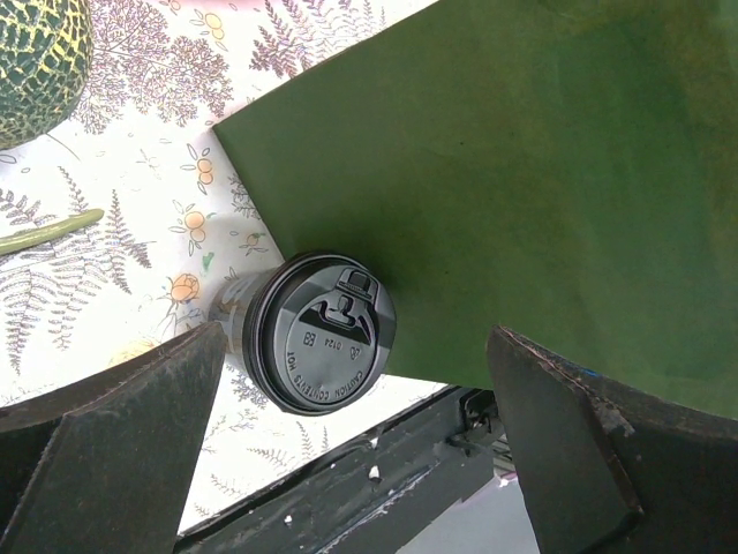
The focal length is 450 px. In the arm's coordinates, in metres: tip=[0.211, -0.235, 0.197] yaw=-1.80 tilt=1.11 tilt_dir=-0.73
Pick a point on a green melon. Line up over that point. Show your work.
Green melon: at (44, 34)
Going straight down, the gripper lands at: (159, 316)
Gap right in the picture: about -0.078 m
Gap up in the picture: about 0.102 m
Picture right, in the arm's axes = (cos(yaw), sin(yaw)) = (cos(-1.80), sin(-1.80)) = (-0.227, -0.974)
Picture up, in the arm's axes = (-sin(yaw), cos(yaw)) = (0.974, -0.227)
Move = gap right * picture right + gap up * picture up = -0.078 * (-0.227, -0.974) + 0.102 * (0.974, -0.227) = (0.117, 0.053) m
Target = tip + move = (0.211, -0.235) + (0.117, 0.053) = (0.328, -0.182) m
Length of the move = sqrt(0.117^2 + 0.053^2) = 0.128 m
Lined up to begin with (within 0.02 m)? 0.128 >= 0.02, so no
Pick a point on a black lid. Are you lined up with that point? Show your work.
Black lid: at (321, 323)
Going straight down, the gripper lands at: (159, 316)
Gap right in the picture: about 0.044 m
Gap up in the picture: about -0.001 m
Picture right, in the arm's axes = (cos(yaw), sin(yaw)) = (cos(-1.80), sin(-1.80)) = (-0.227, -0.974)
Picture up, in the arm's axes = (-sin(yaw), cos(yaw)) = (0.974, -0.227)
Move = gap right * picture right + gap up * picture up = 0.044 * (-0.227, -0.974) + (-0.001) * (0.974, -0.227) = (-0.011, -0.043) m
Target = tip + move = (0.211, -0.235) + (-0.011, -0.043) = (0.200, -0.278) m
Length of the move = sqrt((-0.011)^2 + (-0.043)^2) = 0.044 m
Lined up (within 0.02 m)? 0.044 >= 0.02, so no
